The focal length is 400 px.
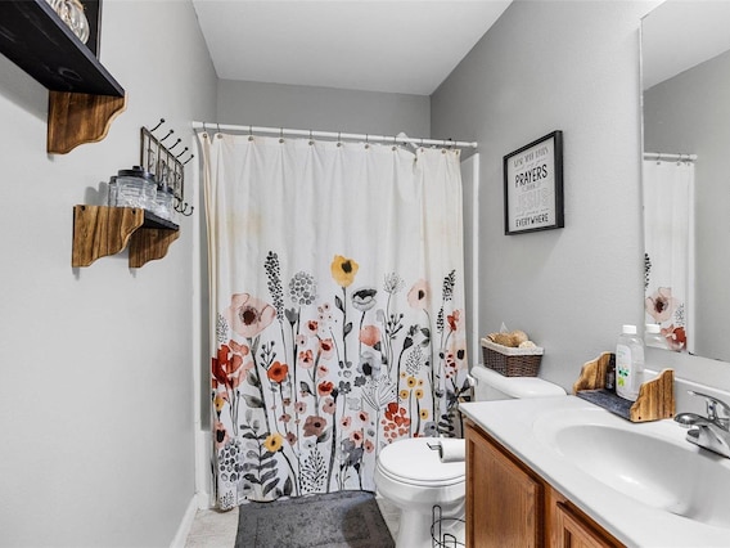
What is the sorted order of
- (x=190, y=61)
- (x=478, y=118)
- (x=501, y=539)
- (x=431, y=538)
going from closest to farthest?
(x=501, y=539)
(x=431, y=538)
(x=190, y=61)
(x=478, y=118)

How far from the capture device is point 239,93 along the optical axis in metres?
2.86

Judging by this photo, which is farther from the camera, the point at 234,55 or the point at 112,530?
the point at 234,55

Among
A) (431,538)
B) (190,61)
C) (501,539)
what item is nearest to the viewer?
(501,539)

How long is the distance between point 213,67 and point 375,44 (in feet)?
3.59

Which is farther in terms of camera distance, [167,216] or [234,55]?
[234,55]

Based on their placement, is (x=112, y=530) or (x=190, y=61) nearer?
(x=112, y=530)

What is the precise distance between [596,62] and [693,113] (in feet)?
1.50

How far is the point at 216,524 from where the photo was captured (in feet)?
6.53

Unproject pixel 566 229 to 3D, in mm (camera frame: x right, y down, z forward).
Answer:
(809, -178, 1644)

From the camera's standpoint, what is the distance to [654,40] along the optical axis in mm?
1265

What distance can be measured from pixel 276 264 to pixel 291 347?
1.48 feet

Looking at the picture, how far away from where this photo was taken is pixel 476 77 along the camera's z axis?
2400 mm

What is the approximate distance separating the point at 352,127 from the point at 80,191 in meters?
2.33

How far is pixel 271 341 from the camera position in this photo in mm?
2125

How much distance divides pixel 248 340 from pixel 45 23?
169 centimetres

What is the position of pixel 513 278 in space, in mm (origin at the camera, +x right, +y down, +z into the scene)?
(737, 23, 2026)

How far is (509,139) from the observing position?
2050 millimetres

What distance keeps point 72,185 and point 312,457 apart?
181cm

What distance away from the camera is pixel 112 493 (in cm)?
111

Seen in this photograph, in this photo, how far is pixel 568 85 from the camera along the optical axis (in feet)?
5.32

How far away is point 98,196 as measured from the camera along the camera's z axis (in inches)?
40.6

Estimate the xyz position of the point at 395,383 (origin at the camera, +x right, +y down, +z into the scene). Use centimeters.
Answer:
(17, 62, 229)
